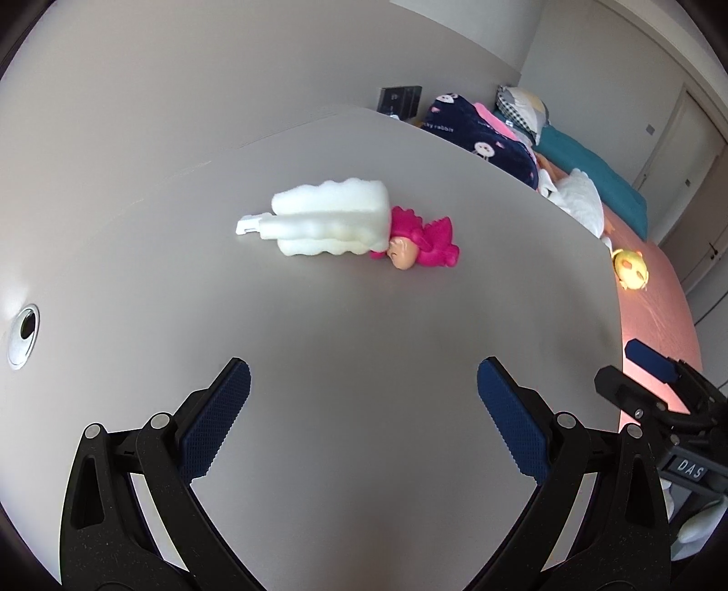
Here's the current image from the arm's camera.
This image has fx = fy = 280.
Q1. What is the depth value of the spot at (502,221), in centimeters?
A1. Roughly 27.8 centimeters

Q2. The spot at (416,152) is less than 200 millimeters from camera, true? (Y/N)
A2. N

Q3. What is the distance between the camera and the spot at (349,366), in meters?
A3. Roughly 0.155 meters

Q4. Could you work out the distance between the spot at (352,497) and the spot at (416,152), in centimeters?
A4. Roughly 37.3 centimeters

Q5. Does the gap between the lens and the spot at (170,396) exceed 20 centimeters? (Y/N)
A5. N

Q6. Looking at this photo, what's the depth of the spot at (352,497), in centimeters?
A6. Roughly 11.1 centimeters

